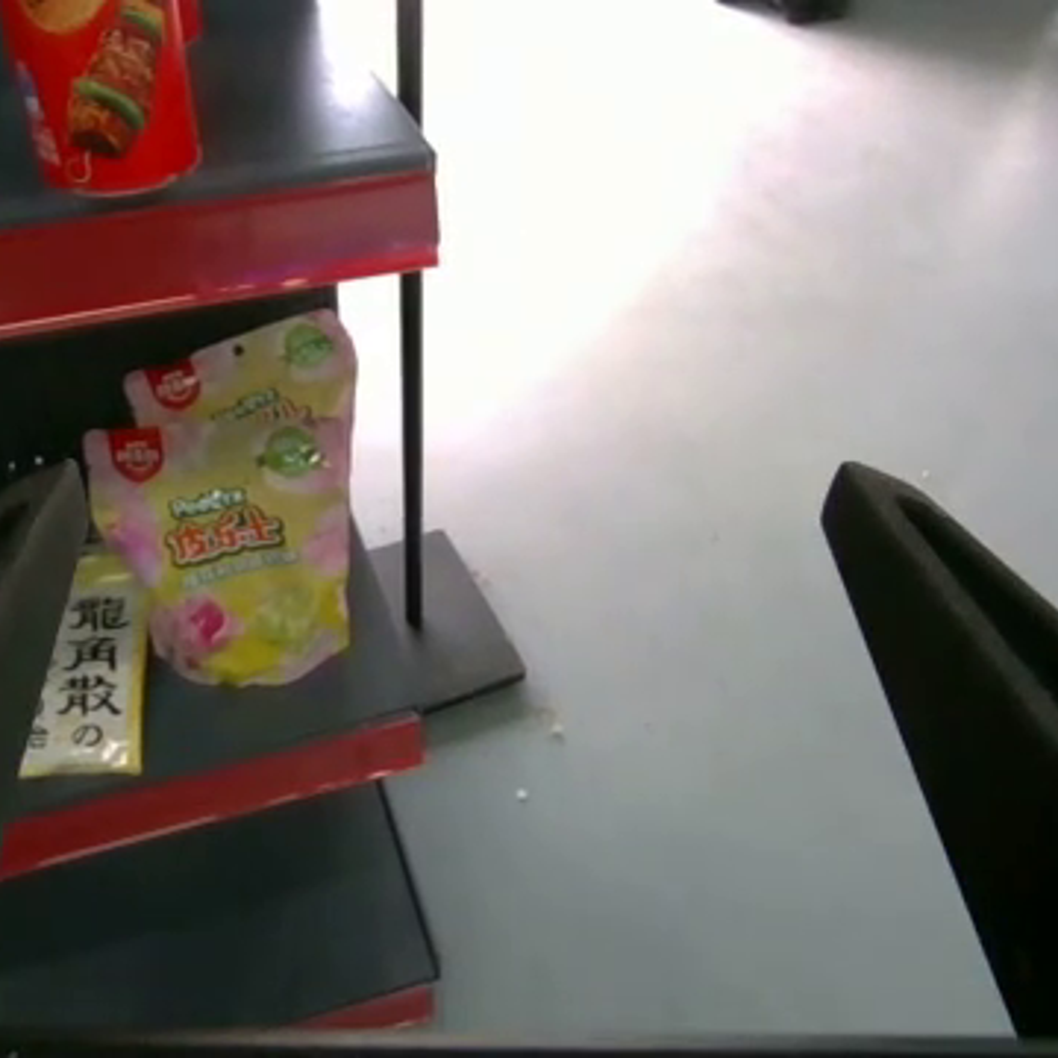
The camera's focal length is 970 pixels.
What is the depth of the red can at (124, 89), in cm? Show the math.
Physical span ≈ 6.0 cm
Endpoints: (23, 101), (187, 83)
Span in the image = √((187 − 23)² + (101 − 83)²) = 165 px
Depth = focal length × physical span / span in the image = 970 × 6.0 / 165 = 35.3 cm
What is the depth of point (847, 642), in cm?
141.2
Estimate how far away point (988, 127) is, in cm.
250.8
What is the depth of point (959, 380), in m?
1.85
